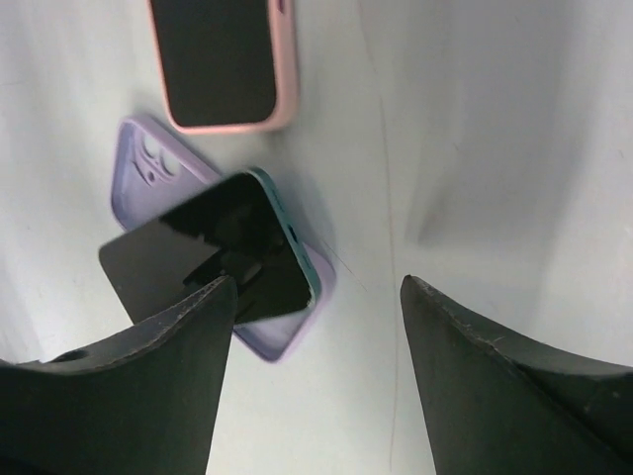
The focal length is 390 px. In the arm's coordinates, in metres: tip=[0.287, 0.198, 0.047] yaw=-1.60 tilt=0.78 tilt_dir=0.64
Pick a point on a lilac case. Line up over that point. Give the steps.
Lilac case: pixel (148, 187)
Spot straight below the gripper: (355, 259)
Gap right in the image ≈ -0.138 m
Gap up in the image ≈ 0.022 m
Image right, in the arm's axes = (cos(yaw), sin(yaw)) = (cos(-1.60), sin(-1.60)) = (-0.029, -1.000)
Image up, in the arm's axes = (-sin(yaw), cos(yaw)) = (1.000, -0.029)
Move = gap right × image right + gap up × image up = -0.138 × (-0.029, -1.000) + 0.022 × (1.000, -0.029) = (0.026, 0.137) m
Target = tip + move = (0.287, 0.198) + (0.026, 0.137) = (0.313, 0.335) m
Distance to move = √(0.026² + 0.137²) = 0.139 m
Lined up already (within 0.02 m)? 0.139 ≥ 0.02, so no
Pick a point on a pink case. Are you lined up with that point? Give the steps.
Pink case: pixel (287, 99)
Spot straight below the gripper: (355, 259)
Gap right in the image ≈ -0.026 m
Gap up in the image ≈ 0.068 m
Image right, in the arm's axes = (cos(yaw), sin(yaw)) = (cos(-1.60), sin(-1.60)) = (-0.029, -1.000)
Image up, in the arm's axes = (-sin(yaw), cos(yaw)) = (1.000, -0.029)
Move = gap right × image right + gap up × image up = -0.026 × (-0.029, -1.000) + 0.068 × (1.000, -0.029) = (0.069, 0.024) m
Target = tip + move = (0.287, 0.198) + (0.069, 0.024) = (0.356, 0.222) m
Distance to move = √(0.069² + 0.024²) = 0.073 m
Lined up (within 0.02 m)? 0.073 ≥ 0.02, so no
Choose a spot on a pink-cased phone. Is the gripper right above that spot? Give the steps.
Pink-cased phone: pixel (165, 34)
Spot straight below the gripper: (355, 259)
Gap right in the image ≈ -0.091 m
Gap up in the image ≈ 0.099 m
Image right, in the arm's axes = (cos(yaw), sin(yaw)) = (cos(-1.60), sin(-1.60)) = (-0.029, -1.000)
Image up, in the arm's axes = (-sin(yaw), cos(yaw)) = (1.000, -0.029)
Move = gap right × image right + gap up × image up = -0.091 × (-0.029, -1.000) + 0.099 × (1.000, -0.029) = (0.102, 0.088) m
Target = tip + move = (0.287, 0.198) + (0.102, 0.088) = (0.389, 0.286) m
Distance to move = √(0.102² + 0.088²) = 0.135 m
Lined up (within 0.02 m)? 0.135 ≥ 0.02, so no
